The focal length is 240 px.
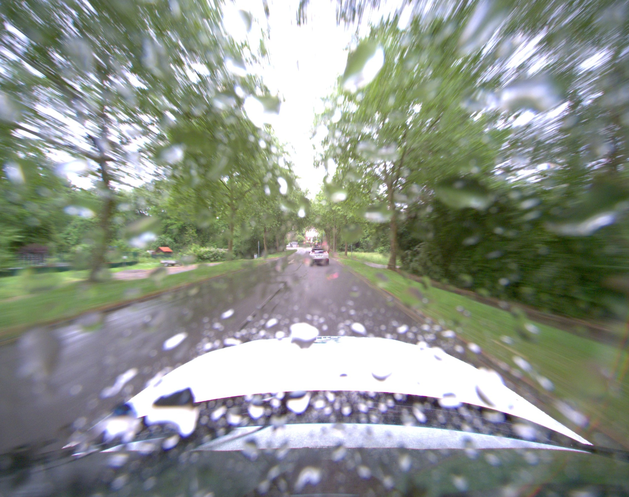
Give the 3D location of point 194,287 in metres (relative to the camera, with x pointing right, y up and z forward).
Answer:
(-5.41, -1.73, 10.23)

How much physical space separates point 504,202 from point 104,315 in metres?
17.5

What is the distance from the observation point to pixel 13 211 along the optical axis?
1051 inches

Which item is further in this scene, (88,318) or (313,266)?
(313,266)

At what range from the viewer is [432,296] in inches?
261

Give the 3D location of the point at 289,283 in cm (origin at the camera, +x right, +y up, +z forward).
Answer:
(-126, -153, 1015)

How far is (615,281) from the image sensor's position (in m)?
8.43

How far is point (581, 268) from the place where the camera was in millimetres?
9375

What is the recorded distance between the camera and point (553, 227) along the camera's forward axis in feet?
35.2

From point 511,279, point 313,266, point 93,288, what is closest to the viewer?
point 93,288

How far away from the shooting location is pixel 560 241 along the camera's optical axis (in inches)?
418

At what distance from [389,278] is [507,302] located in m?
6.46

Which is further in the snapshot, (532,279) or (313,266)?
(313,266)

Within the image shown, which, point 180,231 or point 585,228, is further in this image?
point 180,231

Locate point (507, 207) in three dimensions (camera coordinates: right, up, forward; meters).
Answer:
(10.11, 2.09, 12.62)

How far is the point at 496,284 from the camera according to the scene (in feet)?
40.3

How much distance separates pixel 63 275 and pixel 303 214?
96.3 ft

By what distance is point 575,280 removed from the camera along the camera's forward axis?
33.0 ft

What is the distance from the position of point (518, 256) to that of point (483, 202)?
3501 mm

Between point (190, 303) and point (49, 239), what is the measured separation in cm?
4275

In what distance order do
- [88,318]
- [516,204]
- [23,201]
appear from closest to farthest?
[88,318]
[516,204]
[23,201]

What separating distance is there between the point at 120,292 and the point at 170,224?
65364 mm

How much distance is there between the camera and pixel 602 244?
821 cm
